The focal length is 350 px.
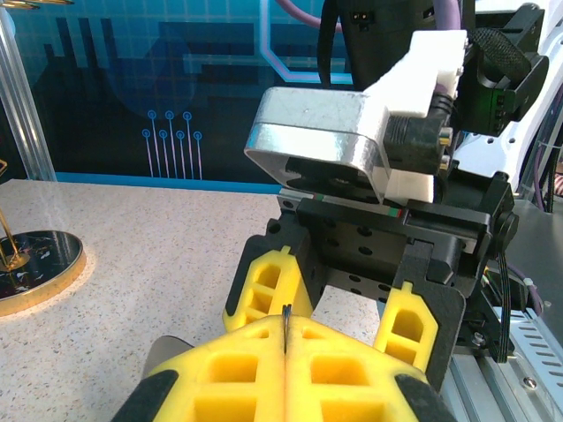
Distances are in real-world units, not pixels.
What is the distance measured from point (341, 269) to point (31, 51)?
779 millimetres

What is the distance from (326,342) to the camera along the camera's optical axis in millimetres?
75

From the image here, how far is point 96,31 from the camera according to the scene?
2.063 ft

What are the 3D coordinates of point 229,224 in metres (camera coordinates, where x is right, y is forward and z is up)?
(-0.084, 0.557, -0.022)

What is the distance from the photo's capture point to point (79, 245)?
1.506 feet

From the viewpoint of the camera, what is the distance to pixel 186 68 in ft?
2.106

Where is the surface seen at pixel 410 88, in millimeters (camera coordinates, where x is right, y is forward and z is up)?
(37, 97, 35)

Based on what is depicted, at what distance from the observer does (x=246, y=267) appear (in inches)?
6.09

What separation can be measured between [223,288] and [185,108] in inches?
16.17

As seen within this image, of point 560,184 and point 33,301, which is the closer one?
point 33,301

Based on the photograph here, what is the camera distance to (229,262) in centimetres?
46.5

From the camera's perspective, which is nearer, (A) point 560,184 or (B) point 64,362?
(B) point 64,362

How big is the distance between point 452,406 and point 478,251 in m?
0.218

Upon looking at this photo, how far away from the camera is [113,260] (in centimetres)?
46.4

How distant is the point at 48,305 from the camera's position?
387 mm

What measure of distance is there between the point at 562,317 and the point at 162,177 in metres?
0.710

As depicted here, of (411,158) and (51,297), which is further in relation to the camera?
(51,297)

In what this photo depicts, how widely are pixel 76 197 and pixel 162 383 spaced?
0.683 meters

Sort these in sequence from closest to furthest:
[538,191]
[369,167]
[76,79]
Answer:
1. [369,167]
2. [538,191]
3. [76,79]

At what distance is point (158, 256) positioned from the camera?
474mm

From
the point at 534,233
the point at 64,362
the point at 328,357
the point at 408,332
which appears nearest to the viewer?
the point at 328,357

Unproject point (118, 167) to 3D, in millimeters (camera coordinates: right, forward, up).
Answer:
(-357, 752, 96)

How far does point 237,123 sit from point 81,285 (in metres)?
0.404
